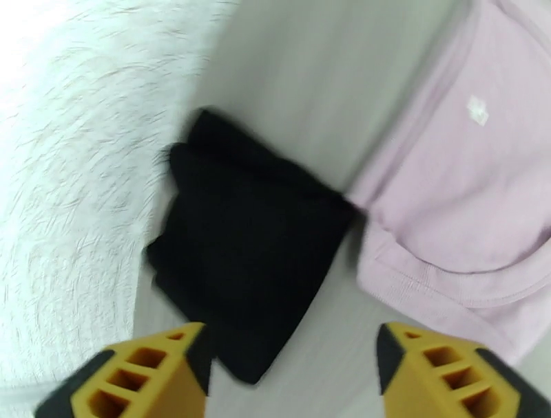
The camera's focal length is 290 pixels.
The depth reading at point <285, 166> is 24 cm.
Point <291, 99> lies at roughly 25 cm from the camera.
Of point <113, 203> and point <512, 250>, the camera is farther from point <113, 203>.
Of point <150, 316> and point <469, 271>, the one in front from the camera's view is point <469, 271>.
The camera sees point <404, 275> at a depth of 20 cm.
